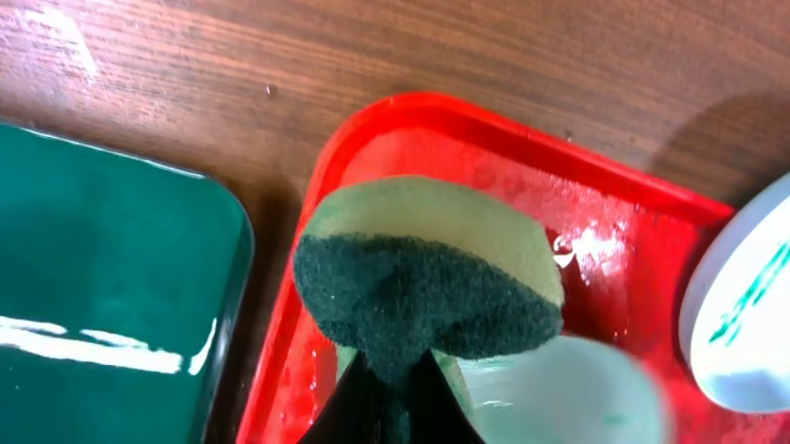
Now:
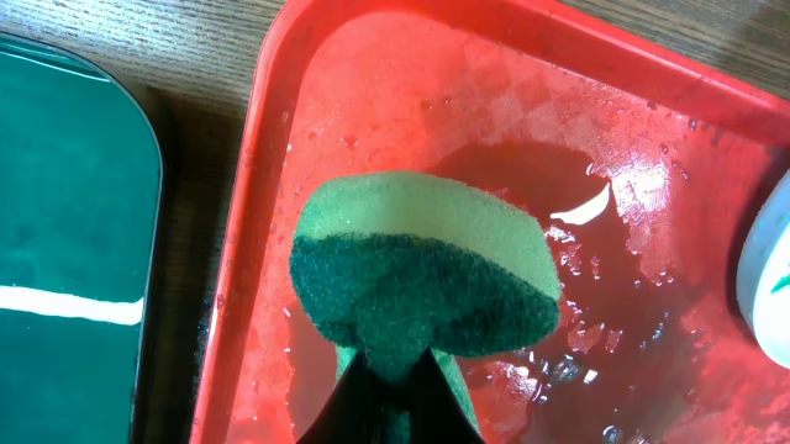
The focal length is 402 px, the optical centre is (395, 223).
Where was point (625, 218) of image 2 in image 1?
[587, 281]
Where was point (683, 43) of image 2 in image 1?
[625, 150]
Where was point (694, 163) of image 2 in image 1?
[639, 238]
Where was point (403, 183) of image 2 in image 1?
moved
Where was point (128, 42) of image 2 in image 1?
[215, 146]
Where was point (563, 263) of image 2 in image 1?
hidden
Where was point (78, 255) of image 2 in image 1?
[156, 305]
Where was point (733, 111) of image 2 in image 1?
[665, 201]
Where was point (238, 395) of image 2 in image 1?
[269, 425]
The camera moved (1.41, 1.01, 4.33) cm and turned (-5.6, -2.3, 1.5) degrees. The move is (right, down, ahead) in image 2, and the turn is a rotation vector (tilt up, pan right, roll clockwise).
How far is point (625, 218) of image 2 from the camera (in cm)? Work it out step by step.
In image 1: (587, 281)
Lens distortion: small
Without the rotation = (587, 281) rotated by (5.6, 2.3, -1.5) degrees = (606, 237)
Shift in x = 606 - 625 = -19 px
Pixels from centre = 606 - 395 = 211 px
Depth = (focal length × move right - pixels from centre × move ahead) / shift = (402 × 1.41 - 211 × 4.33) / (-19) = (566.82 - 913.63) / (-19) = -346.81 / (-19) = 18.3 cm
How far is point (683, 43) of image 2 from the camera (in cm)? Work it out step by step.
In image 1: (625, 150)
Lens distortion: small
Without the rotation = (625, 150) rotated by (5.6, 2.3, -1.5) degrees = (650, 100)
Shift in y = 100 - 43 = 57 px
Pixels from centre = 100 - 223 = -123 px
Depth = (focal length × move down - pixels from centre × move ahead) / shift = (402 × 1.01 - (-123) × 4.33) / 57 = (406.02 - (-532.59)) / 57 = 938.61 / 57 = 16.5 cm
